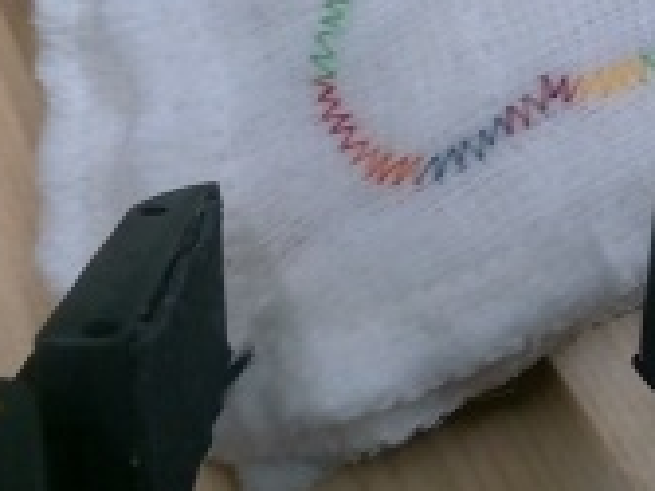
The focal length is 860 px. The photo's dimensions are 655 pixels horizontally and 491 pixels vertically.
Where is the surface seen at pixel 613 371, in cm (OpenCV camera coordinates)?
(4.1, 1.8, 12.2)

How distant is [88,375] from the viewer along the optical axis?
0.217 ft

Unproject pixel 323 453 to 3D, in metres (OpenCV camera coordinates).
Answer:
(0.000, 0.027, 0.114)

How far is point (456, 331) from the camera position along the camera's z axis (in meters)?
0.111

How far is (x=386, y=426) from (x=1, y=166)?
0.227 ft

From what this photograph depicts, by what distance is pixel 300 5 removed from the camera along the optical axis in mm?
124

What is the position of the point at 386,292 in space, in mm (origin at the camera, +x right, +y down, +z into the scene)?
(8, 6, 113)

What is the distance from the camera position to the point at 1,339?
12.0cm

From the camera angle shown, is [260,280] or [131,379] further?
[260,280]

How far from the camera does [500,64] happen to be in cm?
11.7

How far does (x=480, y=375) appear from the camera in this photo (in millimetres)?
114

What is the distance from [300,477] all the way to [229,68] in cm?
5.8

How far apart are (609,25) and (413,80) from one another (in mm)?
30

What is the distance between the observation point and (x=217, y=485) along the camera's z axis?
115mm

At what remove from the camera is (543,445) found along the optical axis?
0.386 ft

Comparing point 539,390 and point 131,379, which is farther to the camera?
point 539,390

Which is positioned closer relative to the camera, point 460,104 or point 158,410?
point 158,410

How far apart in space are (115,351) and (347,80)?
0.066 m

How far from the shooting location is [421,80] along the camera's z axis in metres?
0.118

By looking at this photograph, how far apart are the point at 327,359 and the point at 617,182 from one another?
0.046m

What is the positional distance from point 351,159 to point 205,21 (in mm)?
32
